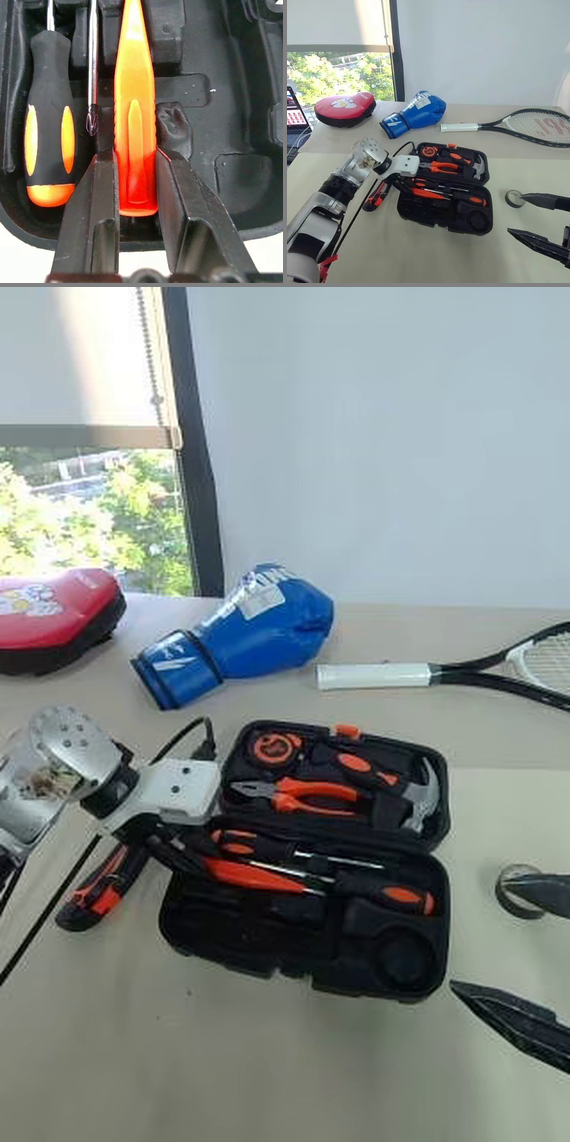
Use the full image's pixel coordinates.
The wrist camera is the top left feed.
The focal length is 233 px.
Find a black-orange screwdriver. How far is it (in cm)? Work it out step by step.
Location: (49, 135)
Opposite edges: (28, 103), (73, 103)
Apparent size = 73 - 28 = 45 px
Actual size ≈ 2.1 cm
Distance = focal length · actual size / apparent size = 233 · 2.1 / 45 = 10.9 cm
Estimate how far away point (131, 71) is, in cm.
9.8
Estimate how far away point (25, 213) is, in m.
0.11
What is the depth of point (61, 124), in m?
0.11
